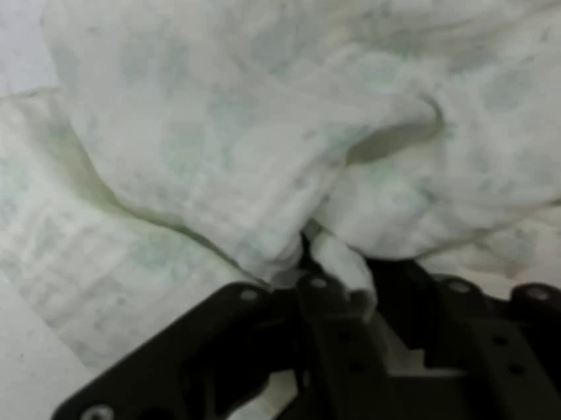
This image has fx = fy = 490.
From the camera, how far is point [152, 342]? Looking through the camera, point [152, 342] is about 4.0 in away.
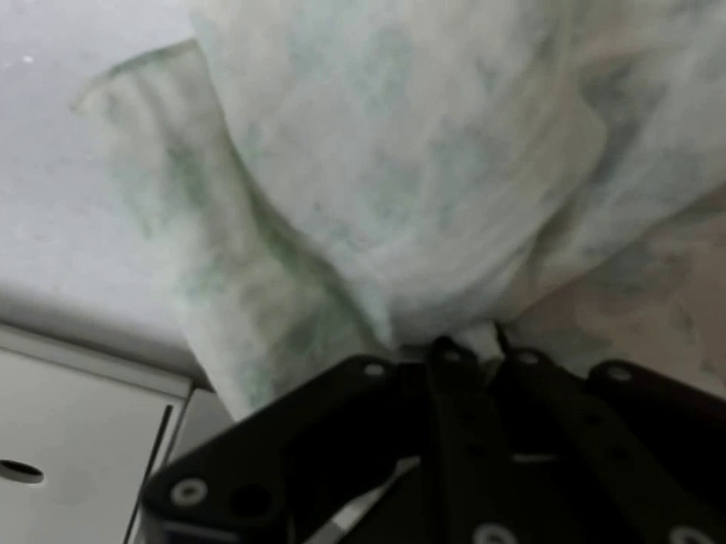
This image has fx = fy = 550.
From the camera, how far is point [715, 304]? Looking through the camera, point [715, 304] is about 6.9 in away.
